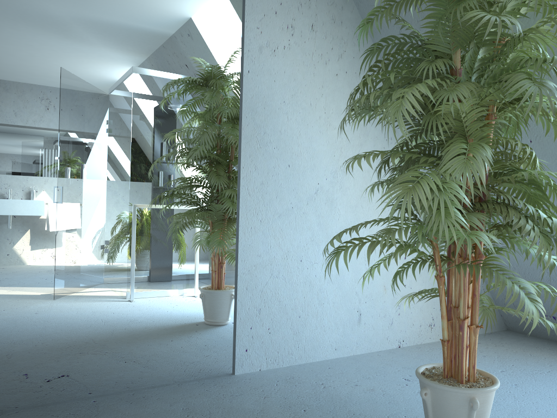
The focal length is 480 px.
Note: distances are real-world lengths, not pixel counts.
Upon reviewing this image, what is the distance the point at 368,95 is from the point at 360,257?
1.40 metres

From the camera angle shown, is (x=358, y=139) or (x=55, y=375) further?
(x=358, y=139)

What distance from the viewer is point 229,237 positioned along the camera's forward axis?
243 centimetres

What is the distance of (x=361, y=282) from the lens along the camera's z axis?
9.38 feet

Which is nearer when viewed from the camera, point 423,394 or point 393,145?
point 423,394

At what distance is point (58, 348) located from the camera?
2.03 metres

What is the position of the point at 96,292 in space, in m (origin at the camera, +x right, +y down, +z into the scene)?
(-0.80, 0.36, 2.11)

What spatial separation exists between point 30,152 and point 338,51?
1699 mm

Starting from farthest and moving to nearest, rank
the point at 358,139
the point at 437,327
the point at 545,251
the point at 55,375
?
the point at 437,327 → the point at 358,139 → the point at 55,375 → the point at 545,251

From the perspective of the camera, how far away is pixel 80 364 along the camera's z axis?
2.08 metres

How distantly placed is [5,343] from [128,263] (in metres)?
0.57

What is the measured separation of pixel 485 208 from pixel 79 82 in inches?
66.7

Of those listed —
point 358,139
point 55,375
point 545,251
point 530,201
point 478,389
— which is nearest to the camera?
point 545,251

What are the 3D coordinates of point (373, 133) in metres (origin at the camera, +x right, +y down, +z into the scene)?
(0.57, -0.46, 2.90)

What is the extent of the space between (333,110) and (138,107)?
110cm

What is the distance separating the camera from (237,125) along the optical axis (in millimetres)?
2449

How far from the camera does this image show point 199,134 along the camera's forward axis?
7.69 ft

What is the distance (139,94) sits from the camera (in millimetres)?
2195

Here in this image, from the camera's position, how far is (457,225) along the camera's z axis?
4.36 feet

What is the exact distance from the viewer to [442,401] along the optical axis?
164 cm

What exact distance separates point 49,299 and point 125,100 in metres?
0.91

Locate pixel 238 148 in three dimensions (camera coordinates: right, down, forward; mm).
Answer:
(-203, -306, 2453)

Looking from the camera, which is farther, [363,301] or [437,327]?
[437,327]
